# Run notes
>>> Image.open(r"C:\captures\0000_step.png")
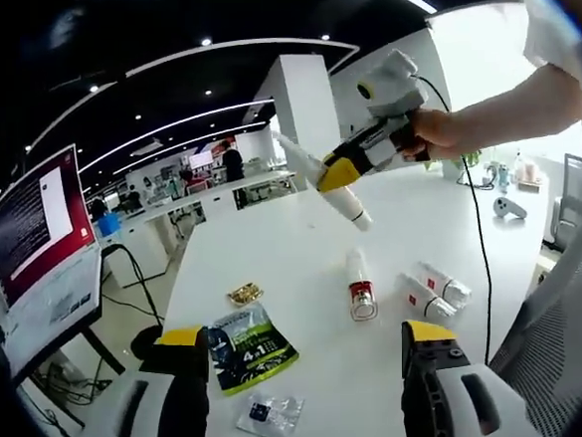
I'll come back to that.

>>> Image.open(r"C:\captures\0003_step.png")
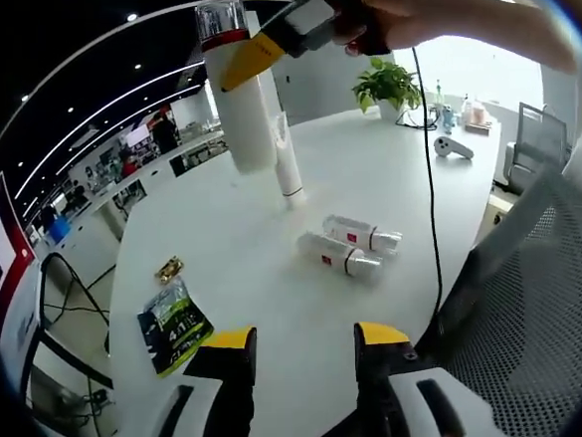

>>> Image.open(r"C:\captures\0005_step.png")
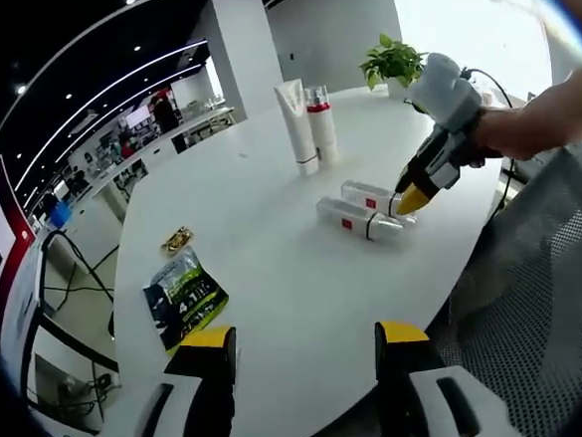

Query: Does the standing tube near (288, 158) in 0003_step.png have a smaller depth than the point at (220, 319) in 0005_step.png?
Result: Nope
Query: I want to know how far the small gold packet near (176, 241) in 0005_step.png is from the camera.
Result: 35 centimeters
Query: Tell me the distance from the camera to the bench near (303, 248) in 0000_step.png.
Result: 54 centimeters
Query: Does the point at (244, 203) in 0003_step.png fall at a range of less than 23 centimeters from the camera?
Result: Nope
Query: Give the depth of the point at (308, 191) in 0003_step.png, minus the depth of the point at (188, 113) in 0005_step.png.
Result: -315 centimeters
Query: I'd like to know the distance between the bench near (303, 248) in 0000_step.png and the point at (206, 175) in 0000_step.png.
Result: 477 centimeters
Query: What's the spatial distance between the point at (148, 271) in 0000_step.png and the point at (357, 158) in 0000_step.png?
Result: 284 centimeters
